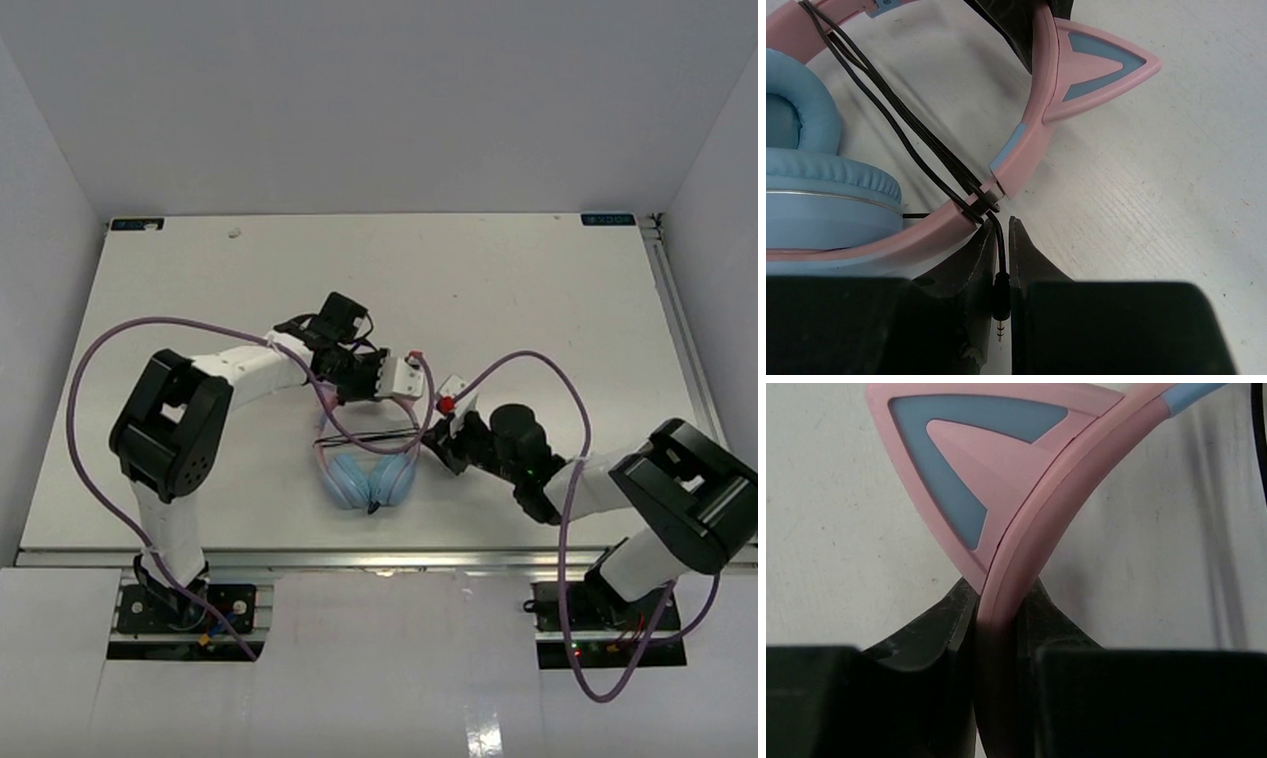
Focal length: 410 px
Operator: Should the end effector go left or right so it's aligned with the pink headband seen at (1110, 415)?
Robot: Right, no doubt.
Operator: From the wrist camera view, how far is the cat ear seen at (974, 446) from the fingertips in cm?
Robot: 6.9cm, roughly.
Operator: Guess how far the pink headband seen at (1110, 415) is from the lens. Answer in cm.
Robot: It's roughly 8.6cm from the lens.
